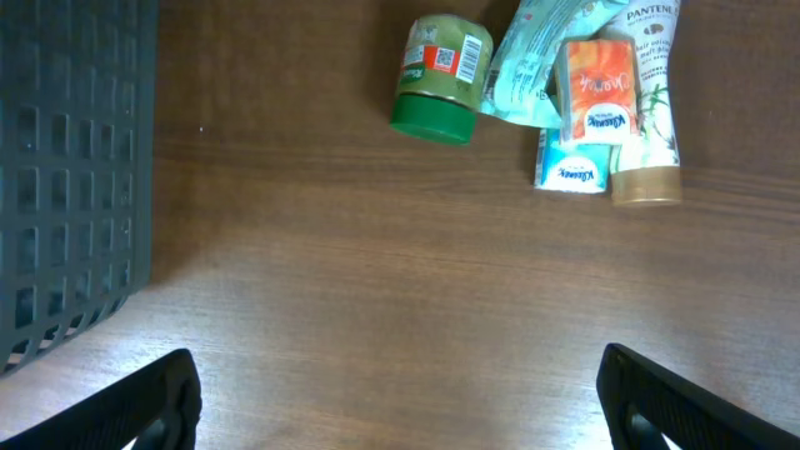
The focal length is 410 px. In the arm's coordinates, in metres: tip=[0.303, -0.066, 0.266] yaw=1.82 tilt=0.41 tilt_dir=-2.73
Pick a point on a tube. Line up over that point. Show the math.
Tube: pixel (645, 161)
Where the gripper would land: (421, 248)
Error right in the image ≈ 0.171 m
Error up in the image ≈ 0.073 m
Image right, in the arm's axes = (cos(yaw), sin(yaw)) = (cos(1.82), sin(1.82)) = (-0.247, 0.969)
Image up, in the arm's axes = (-sin(yaw), cos(yaw)) = (-0.969, -0.247)
Move = error right × image right + error up × image up = 0.171 × (-0.247, 0.969) + 0.073 × (-0.969, -0.247) = (-0.113, 0.148) m
Goal = tip + move = (0.303, -0.066) + (-0.113, 0.148) = (0.190, 0.082) m
Distance to move = √((-0.113)² + 0.148²) = 0.186 m
Lined up to begin with (within 0.02 m)? 0.186 ≥ 0.02, so no
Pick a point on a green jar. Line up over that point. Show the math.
Green jar: pixel (448, 48)
Where the gripper would land: (421, 248)
Error right in the image ≈ 0.019 m
Error up in the image ≈ 0.153 m
Image right, in the arm's axes = (cos(yaw), sin(yaw)) = (cos(1.82), sin(1.82)) = (-0.247, 0.969)
Image up, in the arm's axes = (-sin(yaw), cos(yaw)) = (-0.969, -0.247)
Move = error right × image right + error up × image up = 0.019 × (-0.247, 0.969) + 0.153 × (-0.969, -0.247) = (-0.153, -0.019) m
Goal = tip + move = (0.303, -0.066) + (-0.153, -0.019) = (0.150, -0.085) m
Distance to move = √((-0.153)² + (-0.019)²) = 0.154 m
Lined up to begin with (within 0.02 m)? 0.154 ≥ 0.02, so no
